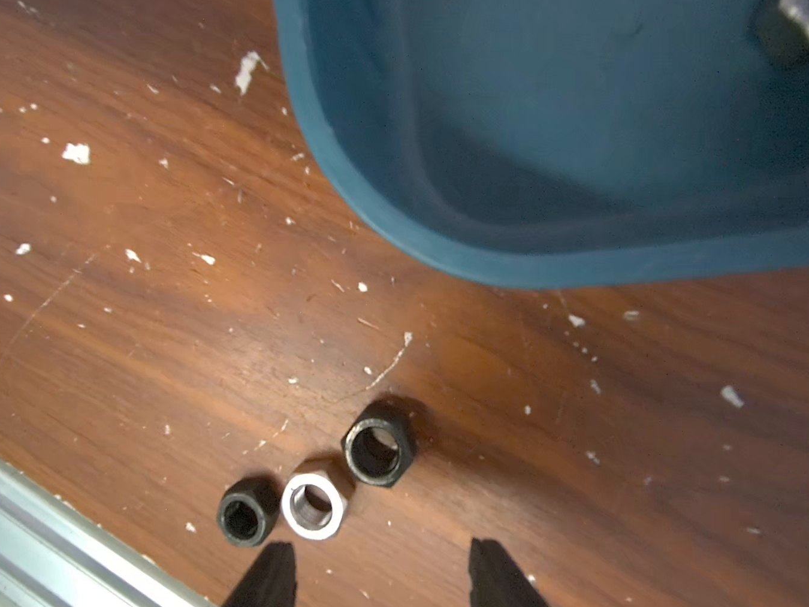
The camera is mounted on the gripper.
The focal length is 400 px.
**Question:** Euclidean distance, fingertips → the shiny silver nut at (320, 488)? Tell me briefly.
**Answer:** Around 6.8 cm to the shiny silver nut at (320, 488).

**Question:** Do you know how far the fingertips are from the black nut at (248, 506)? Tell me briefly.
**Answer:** I'd put it at 8.9 cm.

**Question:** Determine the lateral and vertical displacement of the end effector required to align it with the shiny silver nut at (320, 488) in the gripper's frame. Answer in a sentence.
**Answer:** It's 2.3 cm left and 3.2 cm down in the gripper's frame.

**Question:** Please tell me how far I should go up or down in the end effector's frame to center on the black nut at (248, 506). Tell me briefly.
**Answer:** It's 4.3 cm down.

